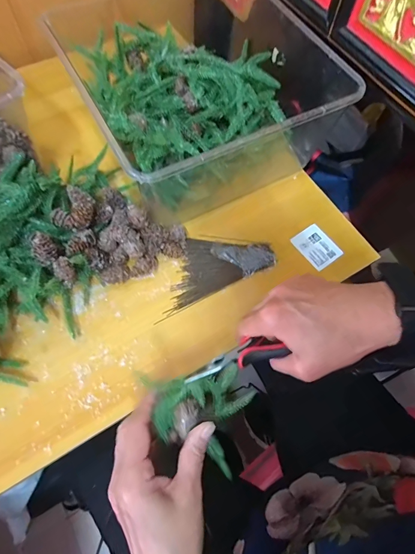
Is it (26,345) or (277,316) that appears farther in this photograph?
(26,345)

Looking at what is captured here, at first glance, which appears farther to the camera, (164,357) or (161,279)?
(161,279)

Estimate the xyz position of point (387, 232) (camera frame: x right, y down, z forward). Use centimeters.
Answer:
(41.8, -10.3, 77.9)

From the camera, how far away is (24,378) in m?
0.37

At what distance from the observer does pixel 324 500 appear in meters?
0.34

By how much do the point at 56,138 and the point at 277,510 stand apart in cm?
57.6

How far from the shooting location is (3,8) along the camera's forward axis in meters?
0.52

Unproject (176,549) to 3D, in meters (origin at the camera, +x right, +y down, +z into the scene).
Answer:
(-0.022, 0.193, 0.237)

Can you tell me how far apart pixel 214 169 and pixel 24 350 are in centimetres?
32.5

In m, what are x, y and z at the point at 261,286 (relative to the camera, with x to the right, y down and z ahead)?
(0.069, 0.012, 0.431)

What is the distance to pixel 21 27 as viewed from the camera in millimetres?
543

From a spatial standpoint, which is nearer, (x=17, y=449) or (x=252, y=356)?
(x=252, y=356)

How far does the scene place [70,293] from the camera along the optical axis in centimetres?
41.1

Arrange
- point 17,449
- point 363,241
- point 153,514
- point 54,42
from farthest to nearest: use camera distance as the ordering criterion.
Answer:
point 363,241 → point 54,42 → point 17,449 → point 153,514

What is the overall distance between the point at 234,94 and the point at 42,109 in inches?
12.58

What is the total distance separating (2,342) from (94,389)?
127 mm

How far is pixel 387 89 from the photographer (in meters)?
0.39

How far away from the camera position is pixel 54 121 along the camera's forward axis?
0.53 m

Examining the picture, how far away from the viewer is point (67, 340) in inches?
15.42

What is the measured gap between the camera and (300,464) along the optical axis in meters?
0.47

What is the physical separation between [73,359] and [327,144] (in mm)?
706

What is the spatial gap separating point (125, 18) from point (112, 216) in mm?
435

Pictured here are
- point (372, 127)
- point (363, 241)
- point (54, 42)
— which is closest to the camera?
point (54, 42)
